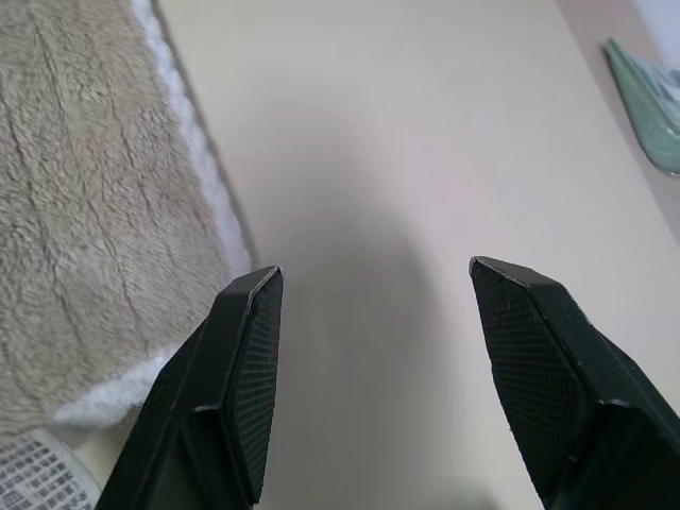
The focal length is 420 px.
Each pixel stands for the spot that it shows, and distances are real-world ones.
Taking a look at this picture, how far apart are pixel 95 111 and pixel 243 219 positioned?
1.91 inches

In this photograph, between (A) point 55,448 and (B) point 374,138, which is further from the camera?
(B) point 374,138

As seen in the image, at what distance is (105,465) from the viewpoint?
95 mm

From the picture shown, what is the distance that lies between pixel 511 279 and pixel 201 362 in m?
0.057

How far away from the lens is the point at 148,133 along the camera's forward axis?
0.116 m

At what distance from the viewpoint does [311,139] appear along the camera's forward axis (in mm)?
158

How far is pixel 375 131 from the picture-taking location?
0.580 feet

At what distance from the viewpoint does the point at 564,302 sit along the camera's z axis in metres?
0.071

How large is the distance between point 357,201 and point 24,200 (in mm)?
103

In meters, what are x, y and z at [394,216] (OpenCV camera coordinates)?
(0.024, -0.015, 0.167)

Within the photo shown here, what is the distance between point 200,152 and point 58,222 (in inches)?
1.78

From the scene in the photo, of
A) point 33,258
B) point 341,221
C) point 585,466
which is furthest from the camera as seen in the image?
point 341,221

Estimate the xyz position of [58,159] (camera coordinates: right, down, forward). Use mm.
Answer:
(-66, -23, 100)

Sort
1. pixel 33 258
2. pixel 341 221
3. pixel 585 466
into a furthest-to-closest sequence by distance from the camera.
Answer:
pixel 341 221, pixel 33 258, pixel 585 466

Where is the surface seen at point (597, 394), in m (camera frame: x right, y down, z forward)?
(0.036, 0.019, 0.057)

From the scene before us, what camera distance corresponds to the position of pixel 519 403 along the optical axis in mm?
76

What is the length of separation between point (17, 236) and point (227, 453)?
0.229 feet

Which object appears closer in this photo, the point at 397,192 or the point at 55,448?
the point at 55,448

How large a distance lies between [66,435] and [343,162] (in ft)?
0.400

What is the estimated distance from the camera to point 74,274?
9.4 centimetres

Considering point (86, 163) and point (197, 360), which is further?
point (86, 163)

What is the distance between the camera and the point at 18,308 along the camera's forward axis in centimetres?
8.7

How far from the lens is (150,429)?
56 mm
